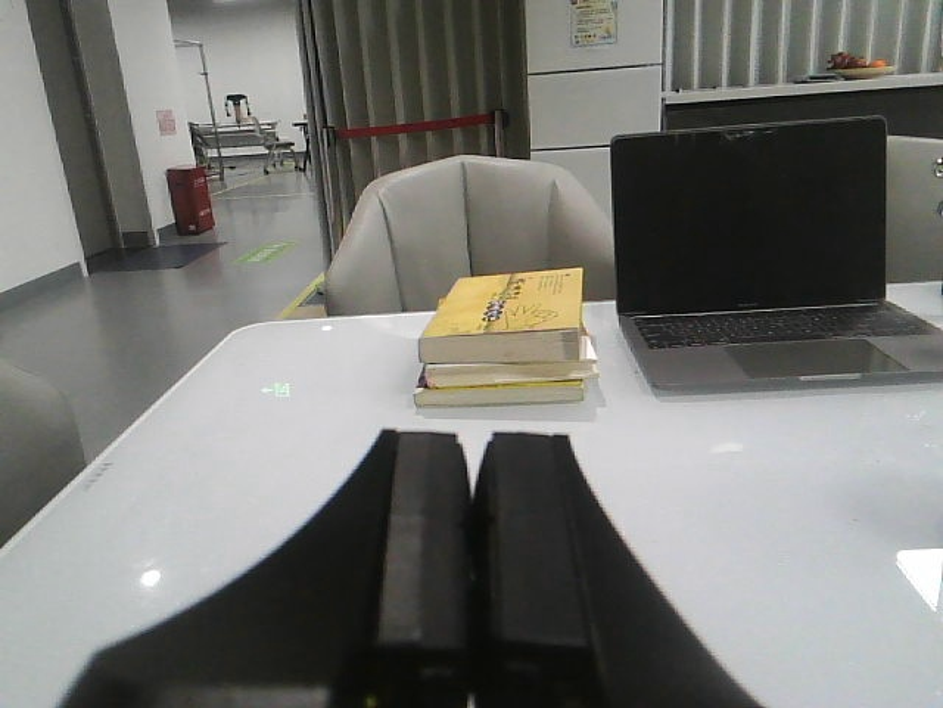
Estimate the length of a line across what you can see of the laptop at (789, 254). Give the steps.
True span ≈ 29.6 cm
Opposite edges: (616, 267), (884, 248)
Span in the image = √((884 - 616)² + (267 - 248)²) = 269 px
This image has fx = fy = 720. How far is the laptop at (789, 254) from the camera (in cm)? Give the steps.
Depth = focal length · true span / span in the image = 720 · 29.6 / 269 = 79.2 cm
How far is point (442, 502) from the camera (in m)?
0.095
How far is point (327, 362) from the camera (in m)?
0.786
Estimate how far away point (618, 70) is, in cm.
318.6
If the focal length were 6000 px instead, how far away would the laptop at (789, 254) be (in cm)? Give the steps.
Depth = focal length · true span / span in the image = 6000 · 29.6 / 269 = 660.2 cm
